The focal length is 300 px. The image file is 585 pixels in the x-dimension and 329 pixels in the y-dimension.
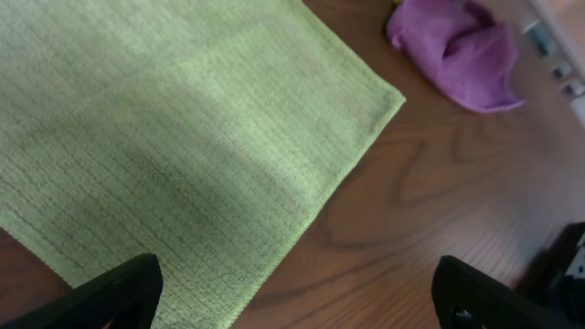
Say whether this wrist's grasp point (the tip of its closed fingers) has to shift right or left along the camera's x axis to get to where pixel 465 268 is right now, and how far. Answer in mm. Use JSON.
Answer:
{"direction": "right", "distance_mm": 48}

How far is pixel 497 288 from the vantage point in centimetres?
7.0

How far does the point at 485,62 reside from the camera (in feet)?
1.503

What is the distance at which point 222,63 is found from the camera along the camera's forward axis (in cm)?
24.4

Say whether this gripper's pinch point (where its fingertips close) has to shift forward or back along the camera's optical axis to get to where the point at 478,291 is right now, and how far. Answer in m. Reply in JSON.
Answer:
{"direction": "back", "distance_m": 0.023}

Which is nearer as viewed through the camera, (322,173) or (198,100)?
(198,100)

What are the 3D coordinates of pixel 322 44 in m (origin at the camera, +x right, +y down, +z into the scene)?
(0.029, -0.130, 0.318)

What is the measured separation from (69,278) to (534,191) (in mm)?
556

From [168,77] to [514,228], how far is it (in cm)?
42.9

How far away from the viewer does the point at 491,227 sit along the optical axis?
1.149 ft

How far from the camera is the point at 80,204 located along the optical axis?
162 millimetres

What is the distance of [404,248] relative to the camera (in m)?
0.270

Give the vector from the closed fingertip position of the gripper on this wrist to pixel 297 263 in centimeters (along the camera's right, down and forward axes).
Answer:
(0.3, 3.7, 11.9)

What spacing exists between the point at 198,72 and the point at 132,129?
69 millimetres

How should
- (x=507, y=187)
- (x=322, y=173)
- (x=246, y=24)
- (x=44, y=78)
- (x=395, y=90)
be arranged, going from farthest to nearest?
(x=507, y=187), (x=395, y=90), (x=246, y=24), (x=322, y=173), (x=44, y=78)

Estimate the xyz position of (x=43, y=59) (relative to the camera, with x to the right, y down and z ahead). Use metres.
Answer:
(-0.153, -0.064, 0.178)

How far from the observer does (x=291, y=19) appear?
0.307 meters

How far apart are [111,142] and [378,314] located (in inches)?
8.95

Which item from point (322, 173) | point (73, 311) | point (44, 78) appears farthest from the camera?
point (322, 173)

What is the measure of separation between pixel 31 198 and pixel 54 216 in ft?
0.046

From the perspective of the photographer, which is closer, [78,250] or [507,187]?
[78,250]

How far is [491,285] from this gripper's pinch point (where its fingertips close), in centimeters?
5.4

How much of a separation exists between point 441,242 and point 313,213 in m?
0.154

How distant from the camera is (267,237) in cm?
20.8

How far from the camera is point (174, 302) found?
0.168 m

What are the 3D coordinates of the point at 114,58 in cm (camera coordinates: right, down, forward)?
(-12.3, -7.2, 20.0)

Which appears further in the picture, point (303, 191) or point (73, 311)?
point (303, 191)
